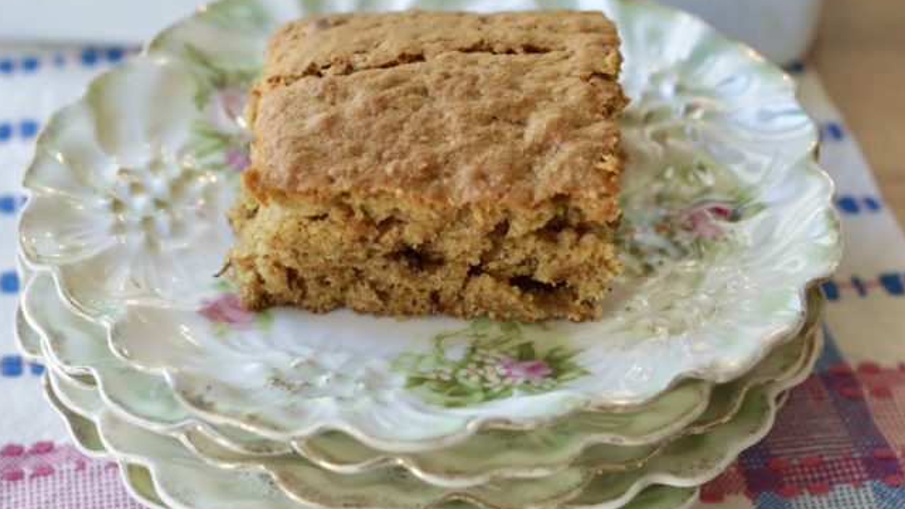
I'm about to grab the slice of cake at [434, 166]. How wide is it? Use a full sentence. The true width of the slice of cake at [434, 166] is 7.5 cm.
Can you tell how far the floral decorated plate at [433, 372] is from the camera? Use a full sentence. The floral decorated plate at [433, 372] lies at roughly 39.0 cm from the camera.
